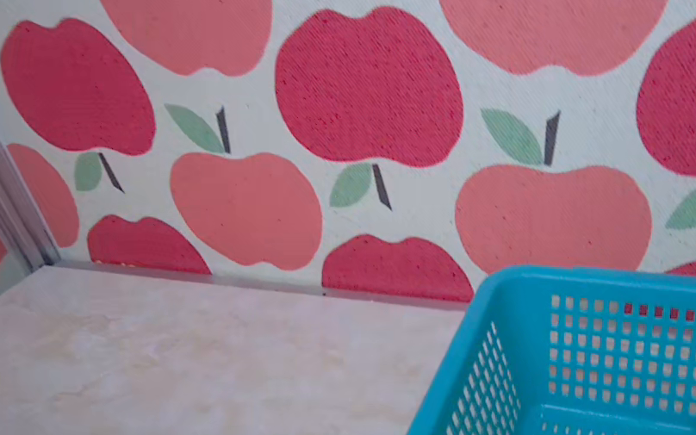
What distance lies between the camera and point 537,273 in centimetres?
40.5

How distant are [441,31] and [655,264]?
0.898 ft

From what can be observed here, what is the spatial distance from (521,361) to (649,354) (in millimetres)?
96

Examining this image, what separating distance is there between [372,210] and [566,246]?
20.5 cm

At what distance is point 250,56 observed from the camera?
615 millimetres

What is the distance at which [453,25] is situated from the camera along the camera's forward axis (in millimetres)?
513

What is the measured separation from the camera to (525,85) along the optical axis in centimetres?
50.1

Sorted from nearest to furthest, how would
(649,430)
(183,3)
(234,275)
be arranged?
(649,430)
(183,3)
(234,275)

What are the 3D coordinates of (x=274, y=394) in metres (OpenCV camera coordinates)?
(-0.062, 0.148, 0.526)

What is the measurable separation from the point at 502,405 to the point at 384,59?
12.23 inches

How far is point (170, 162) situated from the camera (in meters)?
0.718

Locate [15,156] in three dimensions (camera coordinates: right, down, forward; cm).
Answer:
(-38.5, -5.8, 82.7)

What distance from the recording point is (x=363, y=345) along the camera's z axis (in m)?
0.562

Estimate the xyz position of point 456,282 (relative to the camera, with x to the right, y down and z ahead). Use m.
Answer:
(0.120, 0.064, 0.612)

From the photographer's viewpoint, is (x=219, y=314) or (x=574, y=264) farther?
(x=219, y=314)

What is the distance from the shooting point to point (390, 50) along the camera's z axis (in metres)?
0.548

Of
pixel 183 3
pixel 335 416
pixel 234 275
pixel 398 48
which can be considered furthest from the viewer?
pixel 234 275

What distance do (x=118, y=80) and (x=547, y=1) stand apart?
17.78 inches

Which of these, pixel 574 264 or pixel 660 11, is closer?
pixel 660 11

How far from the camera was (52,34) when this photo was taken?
0.709m

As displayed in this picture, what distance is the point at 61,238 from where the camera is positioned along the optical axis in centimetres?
86.3

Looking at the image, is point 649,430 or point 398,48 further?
point 398,48

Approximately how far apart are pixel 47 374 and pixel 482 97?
1.587 ft
